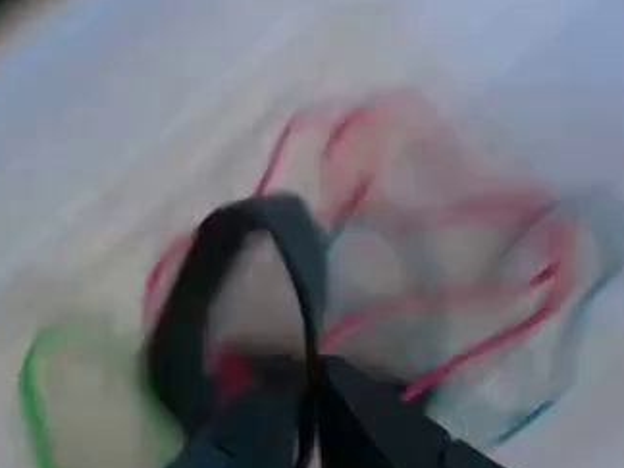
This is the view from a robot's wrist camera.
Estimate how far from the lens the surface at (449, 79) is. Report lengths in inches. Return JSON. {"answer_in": 7.2}
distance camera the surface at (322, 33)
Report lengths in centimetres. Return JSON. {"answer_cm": 17.6}
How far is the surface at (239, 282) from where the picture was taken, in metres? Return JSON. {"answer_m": 0.164}
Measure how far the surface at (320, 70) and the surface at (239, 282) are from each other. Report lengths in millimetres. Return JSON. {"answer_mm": 62}
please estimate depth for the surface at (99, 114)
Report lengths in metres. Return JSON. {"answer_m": 0.164}
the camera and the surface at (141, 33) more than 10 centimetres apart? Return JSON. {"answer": true}
